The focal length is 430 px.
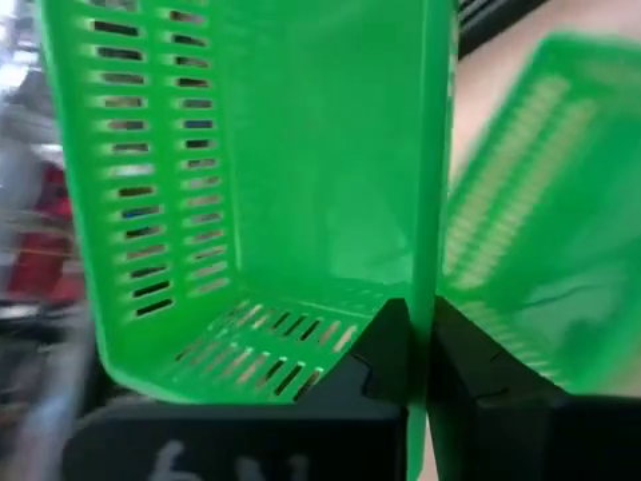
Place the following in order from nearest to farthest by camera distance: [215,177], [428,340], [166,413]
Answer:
[166,413]
[428,340]
[215,177]

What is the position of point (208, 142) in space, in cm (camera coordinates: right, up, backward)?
(-4.6, 4.1, -18.8)

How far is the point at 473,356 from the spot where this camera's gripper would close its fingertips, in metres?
0.037

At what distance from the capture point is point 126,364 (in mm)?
168

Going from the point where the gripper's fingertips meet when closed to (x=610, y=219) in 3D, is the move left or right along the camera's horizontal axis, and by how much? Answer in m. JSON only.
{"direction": "right", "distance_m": 0.125}

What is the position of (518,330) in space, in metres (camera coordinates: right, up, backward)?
(0.113, -0.051, -0.235)

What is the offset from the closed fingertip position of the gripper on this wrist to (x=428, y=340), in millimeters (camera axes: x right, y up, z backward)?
(-1, -1, 22)

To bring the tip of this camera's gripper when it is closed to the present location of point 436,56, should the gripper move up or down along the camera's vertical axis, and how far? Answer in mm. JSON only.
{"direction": "up", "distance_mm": 51}

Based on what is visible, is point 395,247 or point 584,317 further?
point 584,317

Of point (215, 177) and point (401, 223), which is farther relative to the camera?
point (215, 177)

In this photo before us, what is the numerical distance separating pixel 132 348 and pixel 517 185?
8.25 inches

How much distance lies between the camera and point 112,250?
0.539ft

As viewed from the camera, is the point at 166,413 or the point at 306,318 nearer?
the point at 166,413

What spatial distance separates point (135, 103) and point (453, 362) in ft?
0.486

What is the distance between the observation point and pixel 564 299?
0.707 feet

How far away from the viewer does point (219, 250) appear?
0.197 metres

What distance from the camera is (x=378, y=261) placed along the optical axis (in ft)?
0.572

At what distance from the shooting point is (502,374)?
64 mm

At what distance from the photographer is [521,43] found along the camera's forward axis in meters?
0.290

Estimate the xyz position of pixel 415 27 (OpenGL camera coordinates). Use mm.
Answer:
(33, 73, -146)

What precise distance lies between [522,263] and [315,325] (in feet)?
0.459

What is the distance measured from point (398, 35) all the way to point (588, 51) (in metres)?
0.108

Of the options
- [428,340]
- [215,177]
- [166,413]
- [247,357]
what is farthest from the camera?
[215,177]

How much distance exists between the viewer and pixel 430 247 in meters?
0.084

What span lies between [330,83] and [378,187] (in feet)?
0.143

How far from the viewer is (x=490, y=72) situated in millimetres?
311

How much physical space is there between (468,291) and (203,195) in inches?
6.50
